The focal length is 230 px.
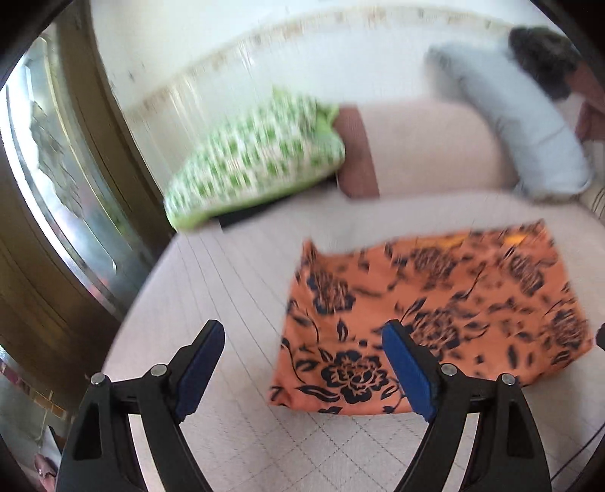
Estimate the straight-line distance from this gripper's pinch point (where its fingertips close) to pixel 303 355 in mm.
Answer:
142

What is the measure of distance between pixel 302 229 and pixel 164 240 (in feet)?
2.69

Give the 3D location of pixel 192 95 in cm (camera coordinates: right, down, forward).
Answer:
(-46.3, -69.4, 72.1)

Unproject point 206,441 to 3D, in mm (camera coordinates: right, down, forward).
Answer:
(-120, 228, 207)

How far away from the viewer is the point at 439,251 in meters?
0.32

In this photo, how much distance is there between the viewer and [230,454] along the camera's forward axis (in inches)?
7.57

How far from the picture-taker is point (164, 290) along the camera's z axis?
18.65 inches

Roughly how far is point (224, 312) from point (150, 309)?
212 millimetres

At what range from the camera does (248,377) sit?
27.4 centimetres

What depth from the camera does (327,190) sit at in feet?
2.02

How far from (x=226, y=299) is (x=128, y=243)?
2.368 ft

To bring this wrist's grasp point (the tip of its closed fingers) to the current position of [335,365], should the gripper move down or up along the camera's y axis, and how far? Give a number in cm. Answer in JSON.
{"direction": "down", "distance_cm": 8.4}

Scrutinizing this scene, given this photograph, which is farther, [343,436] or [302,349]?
[302,349]

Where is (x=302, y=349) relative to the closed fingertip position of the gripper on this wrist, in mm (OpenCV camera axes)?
(1, 69, 126)

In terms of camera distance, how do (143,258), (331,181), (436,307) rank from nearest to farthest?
1. (436,307)
2. (331,181)
3. (143,258)

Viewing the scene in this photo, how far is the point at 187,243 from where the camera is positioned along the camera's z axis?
0.60 meters

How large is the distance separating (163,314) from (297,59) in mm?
889

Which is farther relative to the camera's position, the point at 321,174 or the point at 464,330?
the point at 321,174

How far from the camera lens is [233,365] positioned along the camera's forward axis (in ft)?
0.96

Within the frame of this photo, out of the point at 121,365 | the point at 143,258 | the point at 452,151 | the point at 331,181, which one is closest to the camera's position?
the point at 121,365

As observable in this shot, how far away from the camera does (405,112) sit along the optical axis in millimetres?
497

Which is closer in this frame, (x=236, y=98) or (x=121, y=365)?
(x=121, y=365)

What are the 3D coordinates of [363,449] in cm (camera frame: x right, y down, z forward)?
(6.4, 19.5, 17.6)

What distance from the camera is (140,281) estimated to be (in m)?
0.83

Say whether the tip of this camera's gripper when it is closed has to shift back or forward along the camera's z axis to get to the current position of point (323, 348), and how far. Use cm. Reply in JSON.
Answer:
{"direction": "forward", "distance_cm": 12.8}

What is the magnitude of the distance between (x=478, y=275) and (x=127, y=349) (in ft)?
2.10

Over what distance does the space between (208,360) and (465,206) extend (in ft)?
1.84
